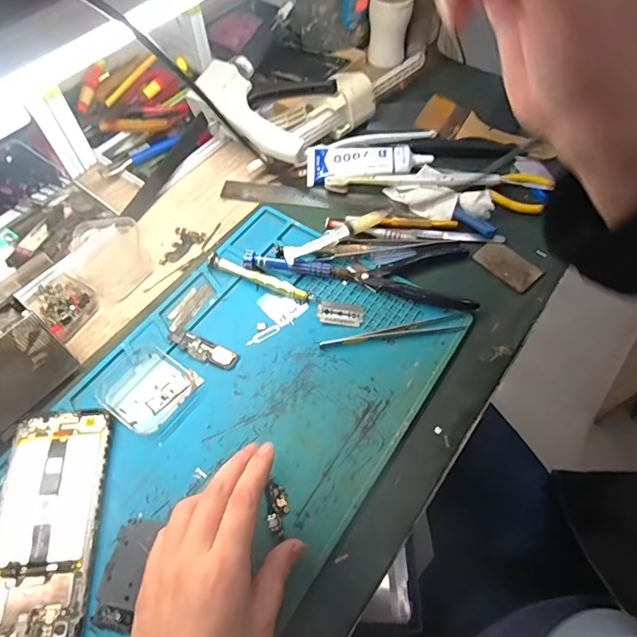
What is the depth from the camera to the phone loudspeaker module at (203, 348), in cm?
41.4
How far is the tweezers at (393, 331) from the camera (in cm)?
41.9
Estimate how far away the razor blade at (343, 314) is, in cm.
43.3
